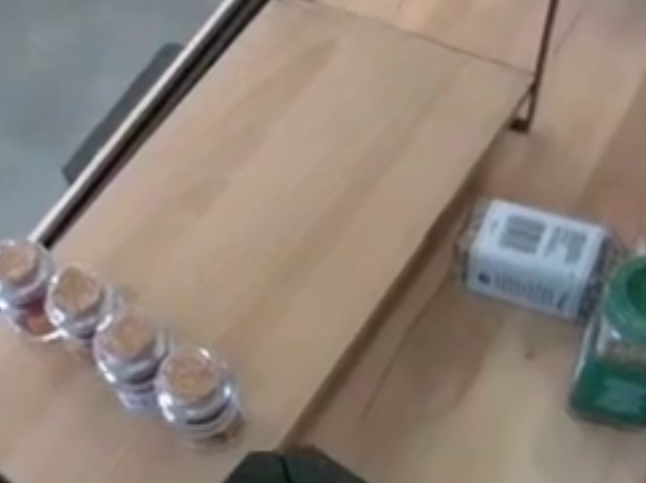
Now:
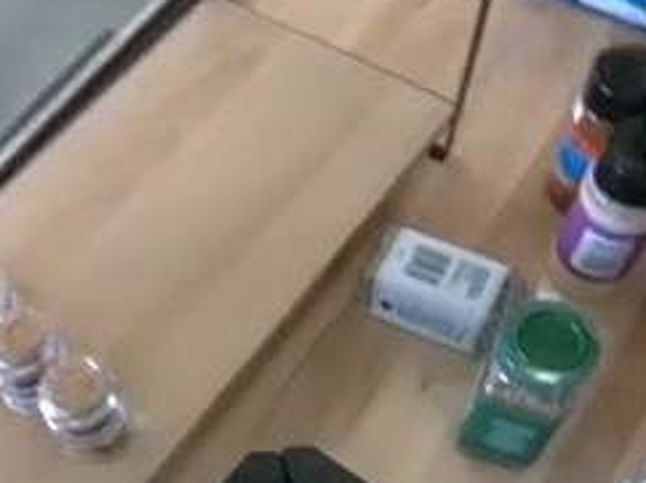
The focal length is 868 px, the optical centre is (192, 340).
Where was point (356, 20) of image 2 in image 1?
[423, 2]
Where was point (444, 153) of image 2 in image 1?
[526, 124]
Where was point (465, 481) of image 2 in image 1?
[580, 445]
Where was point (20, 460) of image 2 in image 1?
[137, 454]
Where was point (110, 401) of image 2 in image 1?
[225, 389]
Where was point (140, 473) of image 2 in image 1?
hidden
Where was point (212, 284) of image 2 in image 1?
[308, 270]
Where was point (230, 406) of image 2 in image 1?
[336, 390]
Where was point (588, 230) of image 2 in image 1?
out of view
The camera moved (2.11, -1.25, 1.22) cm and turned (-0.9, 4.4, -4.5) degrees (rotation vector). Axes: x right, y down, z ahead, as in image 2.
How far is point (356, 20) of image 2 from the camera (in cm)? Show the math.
Same point in image 1: (423, 2)
Lens distortion: small
With the camera's turn undone = (423, 2) rotated by (0.9, -4.4, 4.5) degrees = (380, 9)
Parallax in x = 380 - 356 = 24 px
Pixels from centre = 380 - 192 = 188 px
Depth = (focal length · move right - pixels from centre · move ahead) / parallax = (868 · 2.11 - 188 · 1.22) / 24 = (1831.48 - 229.36) / 24 = 1602.12 / 24 = 66.8 cm
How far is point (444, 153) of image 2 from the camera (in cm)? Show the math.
Same point in image 1: (526, 124)
Lens distortion: small
With the camera's turn undone = (526, 124) rotated by (0.9, -4.4, 4.5) degrees = (469, 139)
Parallax in x = 469 - 444 = 25 px
Pixels from centre = 469 - 192 = 277 px
Depth = (focal length · move right - pixels from centre · move ahead) / parallax = (868 · 2.11 - 277 · 1.22) / 25 = (1831.48 - 337.94) / 25 = 1493.54 / 25 = 59.7 cm
